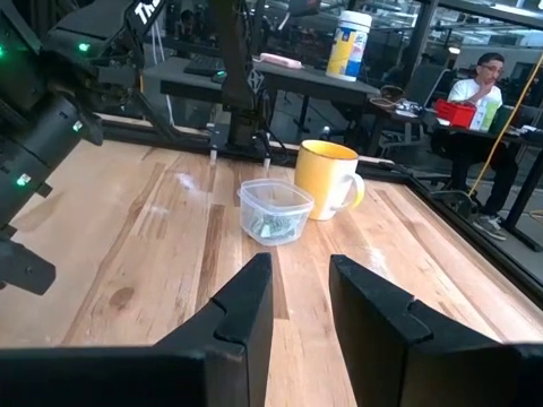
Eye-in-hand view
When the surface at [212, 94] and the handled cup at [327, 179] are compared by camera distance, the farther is the surface at [212, 94].
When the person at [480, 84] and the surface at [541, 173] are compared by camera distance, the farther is the surface at [541, 173].
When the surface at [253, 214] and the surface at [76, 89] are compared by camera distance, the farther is the surface at [253, 214].
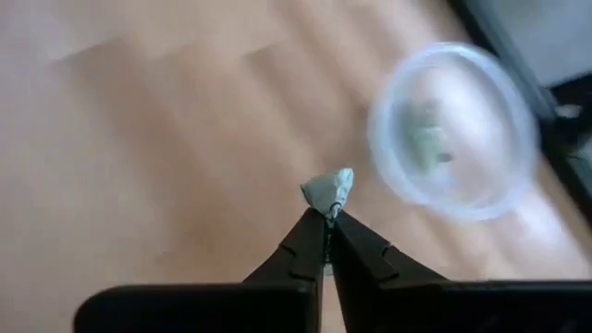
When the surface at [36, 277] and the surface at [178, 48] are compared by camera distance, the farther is the surface at [178, 48].
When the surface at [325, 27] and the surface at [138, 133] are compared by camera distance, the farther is the surface at [325, 27].
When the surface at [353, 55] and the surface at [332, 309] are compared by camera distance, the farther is the surface at [353, 55].
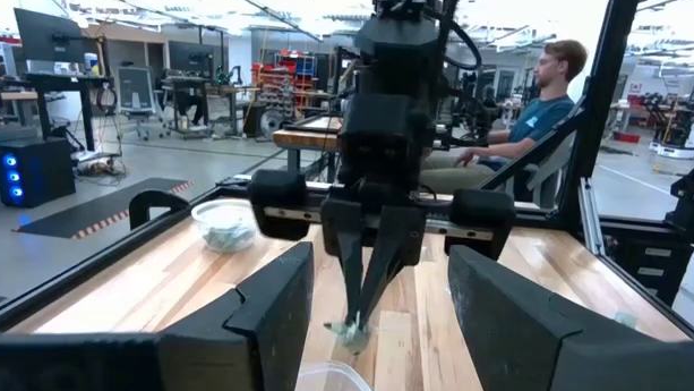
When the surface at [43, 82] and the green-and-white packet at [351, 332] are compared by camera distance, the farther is the surface at [43, 82].
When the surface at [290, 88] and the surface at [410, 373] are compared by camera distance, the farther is the surface at [290, 88].
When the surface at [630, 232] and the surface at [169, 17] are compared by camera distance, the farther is the surface at [169, 17].
